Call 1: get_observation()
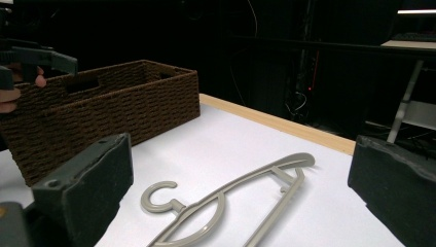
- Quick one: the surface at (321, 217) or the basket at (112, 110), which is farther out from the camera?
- The basket at (112, 110).
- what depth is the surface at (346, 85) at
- It's 1.415m away.
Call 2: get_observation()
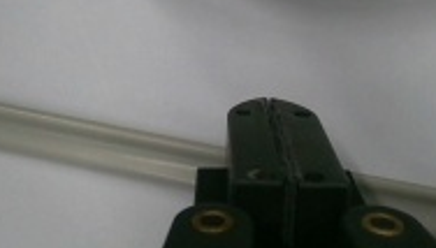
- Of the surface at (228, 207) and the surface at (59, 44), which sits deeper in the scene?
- the surface at (59, 44)
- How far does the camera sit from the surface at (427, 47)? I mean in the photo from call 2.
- Approximately 0.129m.
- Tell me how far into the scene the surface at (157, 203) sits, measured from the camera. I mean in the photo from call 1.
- Looks like 0.337m.
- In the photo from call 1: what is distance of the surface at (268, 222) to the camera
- 0.287m or so.
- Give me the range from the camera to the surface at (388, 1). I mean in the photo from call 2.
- Looks like 0.134m.
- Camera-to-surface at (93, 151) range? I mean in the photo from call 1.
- 0.076m from the camera.
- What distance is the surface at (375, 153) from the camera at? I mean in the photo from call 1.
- 0.079m.
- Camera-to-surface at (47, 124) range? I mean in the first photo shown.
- 0.353m, roughly.
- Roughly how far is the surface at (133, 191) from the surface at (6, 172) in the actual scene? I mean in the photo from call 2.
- My estimate is 0.033m.
